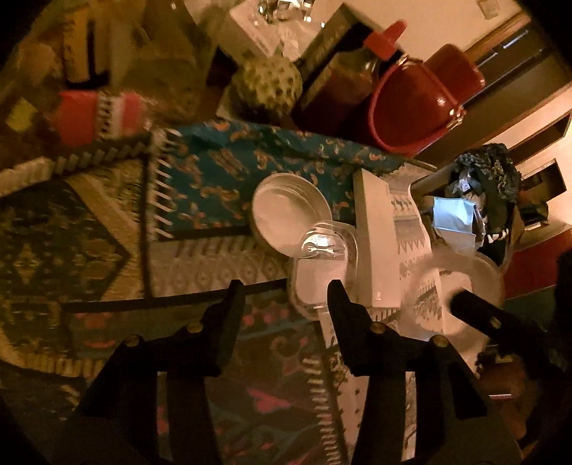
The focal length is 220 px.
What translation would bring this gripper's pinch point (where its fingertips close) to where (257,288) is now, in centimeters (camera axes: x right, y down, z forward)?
(-2.1, 0.7, 2.4)

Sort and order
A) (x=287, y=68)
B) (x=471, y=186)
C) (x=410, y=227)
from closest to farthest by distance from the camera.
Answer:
(x=287, y=68)
(x=410, y=227)
(x=471, y=186)

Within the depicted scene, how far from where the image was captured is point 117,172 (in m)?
0.128

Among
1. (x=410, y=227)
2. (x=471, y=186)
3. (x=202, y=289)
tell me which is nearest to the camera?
(x=202, y=289)

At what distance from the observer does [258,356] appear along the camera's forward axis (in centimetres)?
13.7

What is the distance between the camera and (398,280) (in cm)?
20.8

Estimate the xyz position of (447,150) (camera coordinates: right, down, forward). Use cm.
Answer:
(103.0, -51.5, 106.3)

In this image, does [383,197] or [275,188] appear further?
[383,197]

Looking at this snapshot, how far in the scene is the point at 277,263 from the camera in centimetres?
16.8

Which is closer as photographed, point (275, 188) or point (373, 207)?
point (275, 188)

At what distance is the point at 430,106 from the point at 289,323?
24.2cm

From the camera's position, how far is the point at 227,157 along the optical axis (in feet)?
0.578

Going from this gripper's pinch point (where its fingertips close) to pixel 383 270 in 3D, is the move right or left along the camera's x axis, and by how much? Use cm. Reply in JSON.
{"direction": "right", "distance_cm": 9.7}

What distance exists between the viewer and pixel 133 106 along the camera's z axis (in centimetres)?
9.9

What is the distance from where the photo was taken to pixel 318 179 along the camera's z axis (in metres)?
0.220

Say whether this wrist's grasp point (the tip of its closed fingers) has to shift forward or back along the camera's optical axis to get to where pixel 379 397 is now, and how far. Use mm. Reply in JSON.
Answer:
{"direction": "back", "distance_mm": 86}

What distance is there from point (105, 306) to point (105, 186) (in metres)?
0.088

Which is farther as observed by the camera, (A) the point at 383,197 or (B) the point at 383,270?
(A) the point at 383,197

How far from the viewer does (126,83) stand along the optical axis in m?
0.115

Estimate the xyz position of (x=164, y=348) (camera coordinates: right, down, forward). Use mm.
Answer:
(-45, 44, 64)

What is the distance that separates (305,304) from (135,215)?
142 millimetres

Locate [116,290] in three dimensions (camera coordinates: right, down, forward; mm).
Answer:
(-112, 40, 108)

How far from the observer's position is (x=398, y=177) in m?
0.261

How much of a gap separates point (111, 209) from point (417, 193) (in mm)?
1697

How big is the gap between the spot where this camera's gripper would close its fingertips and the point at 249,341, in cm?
5.1

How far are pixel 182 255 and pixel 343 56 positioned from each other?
0.229m

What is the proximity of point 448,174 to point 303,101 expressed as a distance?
1.409 m
